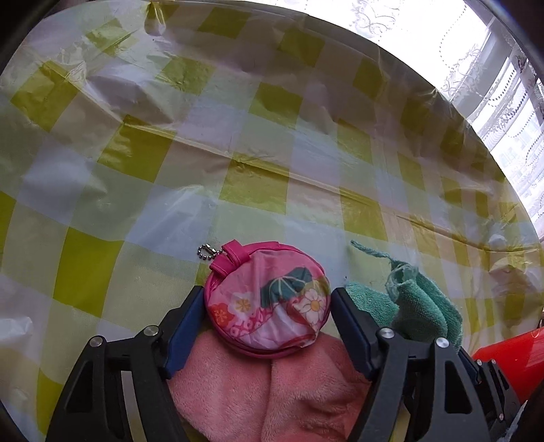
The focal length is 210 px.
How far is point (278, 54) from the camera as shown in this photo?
0.626 ft

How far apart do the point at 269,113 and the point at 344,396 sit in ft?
0.81

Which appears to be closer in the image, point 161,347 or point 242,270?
point 161,347

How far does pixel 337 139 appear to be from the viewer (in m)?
0.23

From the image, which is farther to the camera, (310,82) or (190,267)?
(310,82)

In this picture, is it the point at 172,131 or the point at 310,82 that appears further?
the point at 310,82

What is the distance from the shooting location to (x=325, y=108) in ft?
0.75

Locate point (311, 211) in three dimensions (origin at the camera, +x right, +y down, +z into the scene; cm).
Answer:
(3.7, -1.9, 17.8)

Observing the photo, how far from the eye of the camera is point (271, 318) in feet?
0.31

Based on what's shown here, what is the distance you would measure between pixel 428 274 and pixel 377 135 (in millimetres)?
204

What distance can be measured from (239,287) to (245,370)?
4.5 centimetres

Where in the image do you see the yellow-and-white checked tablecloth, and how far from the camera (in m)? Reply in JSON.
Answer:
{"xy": [238, 143], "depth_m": 0.183}

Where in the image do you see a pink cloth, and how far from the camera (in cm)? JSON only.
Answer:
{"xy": [258, 391], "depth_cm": 8.4}

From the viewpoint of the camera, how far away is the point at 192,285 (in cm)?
12.2

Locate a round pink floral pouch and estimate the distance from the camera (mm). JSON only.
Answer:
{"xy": [269, 306], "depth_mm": 97}

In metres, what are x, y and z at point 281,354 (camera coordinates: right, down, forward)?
(0.006, 0.057, 0.088)

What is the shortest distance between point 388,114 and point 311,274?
292 mm

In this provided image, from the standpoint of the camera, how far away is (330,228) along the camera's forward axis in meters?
0.17

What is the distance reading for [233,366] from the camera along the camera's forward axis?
9.1 cm

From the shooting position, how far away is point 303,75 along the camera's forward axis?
20.7 cm
